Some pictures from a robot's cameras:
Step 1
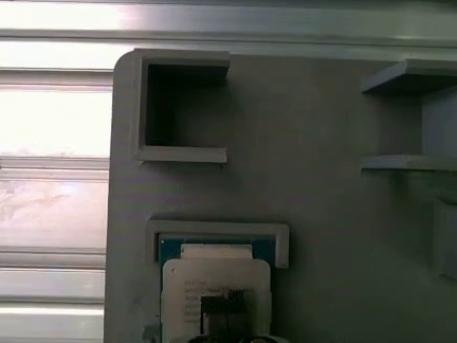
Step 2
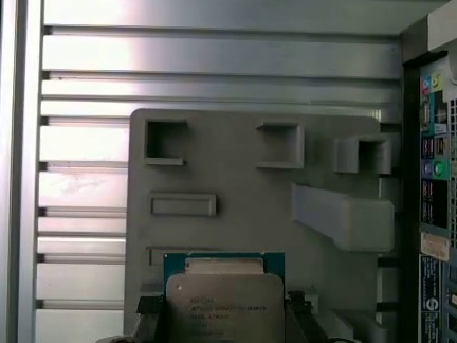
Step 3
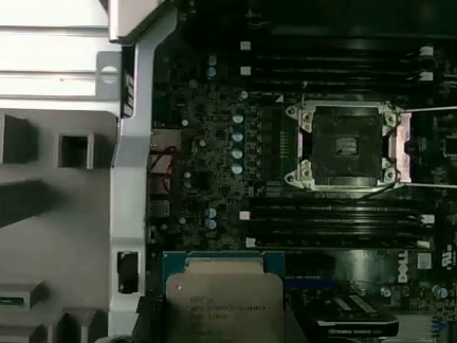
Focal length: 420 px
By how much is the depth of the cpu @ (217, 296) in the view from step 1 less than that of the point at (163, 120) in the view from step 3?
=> 17.6 cm.
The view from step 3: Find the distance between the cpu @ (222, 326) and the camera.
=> 15.4 cm.
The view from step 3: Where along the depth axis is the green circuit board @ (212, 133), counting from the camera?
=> 34.8 cm.
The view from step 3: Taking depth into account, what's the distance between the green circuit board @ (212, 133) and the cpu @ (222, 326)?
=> 21.3 cm.
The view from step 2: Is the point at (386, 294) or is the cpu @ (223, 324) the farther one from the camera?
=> The point at (386, 294).
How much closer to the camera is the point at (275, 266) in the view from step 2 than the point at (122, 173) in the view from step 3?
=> 3.0 cm.
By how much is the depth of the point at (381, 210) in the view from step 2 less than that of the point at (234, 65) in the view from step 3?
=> 11.4 cm.
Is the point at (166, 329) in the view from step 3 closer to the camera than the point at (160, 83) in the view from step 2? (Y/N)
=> Y.
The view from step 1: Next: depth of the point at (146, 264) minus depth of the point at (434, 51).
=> -2.8 cm.
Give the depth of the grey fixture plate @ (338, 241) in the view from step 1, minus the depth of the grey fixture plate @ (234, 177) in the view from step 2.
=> -17.8 cm.
